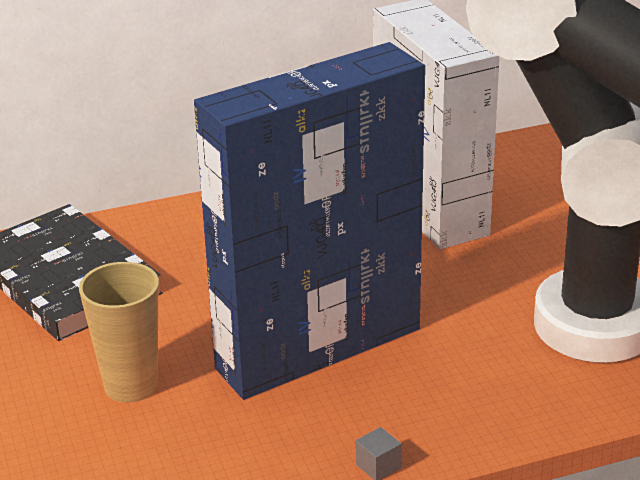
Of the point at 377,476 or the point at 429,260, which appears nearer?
the point at 377,476

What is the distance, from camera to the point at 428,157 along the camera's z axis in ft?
4.717

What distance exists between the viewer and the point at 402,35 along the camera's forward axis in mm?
1422

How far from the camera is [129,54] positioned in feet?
5.338

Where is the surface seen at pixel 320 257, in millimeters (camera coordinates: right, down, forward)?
(0, 15, 1245)

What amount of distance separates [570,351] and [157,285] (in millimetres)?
381

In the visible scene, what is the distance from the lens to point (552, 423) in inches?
48.96

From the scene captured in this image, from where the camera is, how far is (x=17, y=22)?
1563mm

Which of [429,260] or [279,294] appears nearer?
[279,294]

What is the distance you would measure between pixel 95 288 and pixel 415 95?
32.6 cm

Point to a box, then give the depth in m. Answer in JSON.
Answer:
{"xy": [450, 118], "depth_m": 1.389}

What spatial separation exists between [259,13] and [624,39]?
2.034 feet

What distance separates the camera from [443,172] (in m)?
1.420

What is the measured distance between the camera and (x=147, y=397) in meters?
1.284

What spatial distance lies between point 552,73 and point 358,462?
360mm

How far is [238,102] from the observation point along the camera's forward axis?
1.155 metres

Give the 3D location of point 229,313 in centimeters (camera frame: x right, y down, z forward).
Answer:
(-7.8, 6.3, 124.1)
